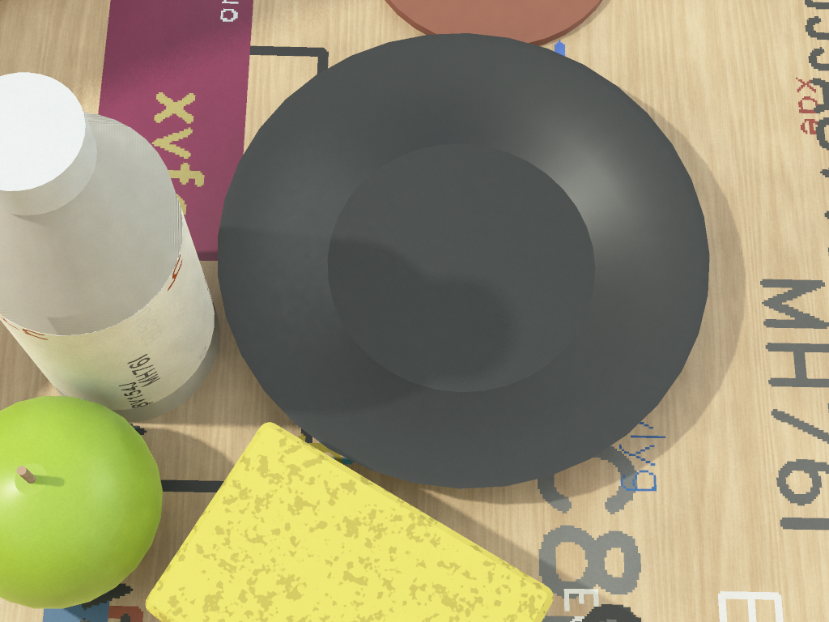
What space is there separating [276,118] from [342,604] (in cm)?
16.5

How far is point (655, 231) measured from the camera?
43.3 centimetres

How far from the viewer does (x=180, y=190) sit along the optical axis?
449 mm

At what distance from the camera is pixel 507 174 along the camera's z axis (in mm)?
449

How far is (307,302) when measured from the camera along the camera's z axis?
16.80 inches

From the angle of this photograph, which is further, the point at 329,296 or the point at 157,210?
the point at 329,296

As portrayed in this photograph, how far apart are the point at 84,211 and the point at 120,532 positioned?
0.326 feet

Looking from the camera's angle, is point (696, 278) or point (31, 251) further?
point (696, 278)

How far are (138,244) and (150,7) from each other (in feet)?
0.574

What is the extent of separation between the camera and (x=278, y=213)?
43.3 centimetres

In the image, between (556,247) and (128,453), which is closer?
(128,453)

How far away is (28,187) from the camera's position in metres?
0.292

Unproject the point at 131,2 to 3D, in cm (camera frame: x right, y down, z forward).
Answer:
(-10.2, -11.1, 47.4)

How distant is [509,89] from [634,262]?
0.074 meters

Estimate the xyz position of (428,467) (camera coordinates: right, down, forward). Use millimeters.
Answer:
(4, 47, 399)

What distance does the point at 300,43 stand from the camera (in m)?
0.470

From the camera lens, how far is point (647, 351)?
417 millimetres

